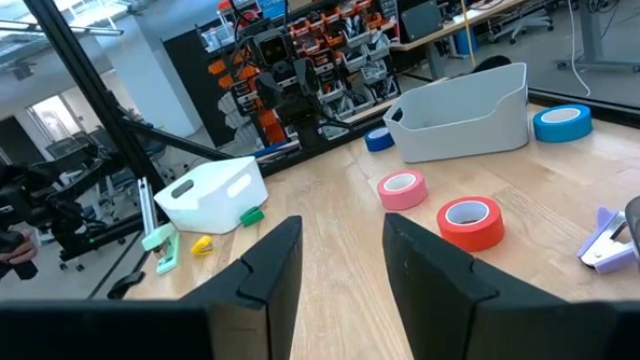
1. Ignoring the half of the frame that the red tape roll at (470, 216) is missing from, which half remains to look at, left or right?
Right.
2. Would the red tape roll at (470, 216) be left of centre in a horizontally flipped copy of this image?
Yes.
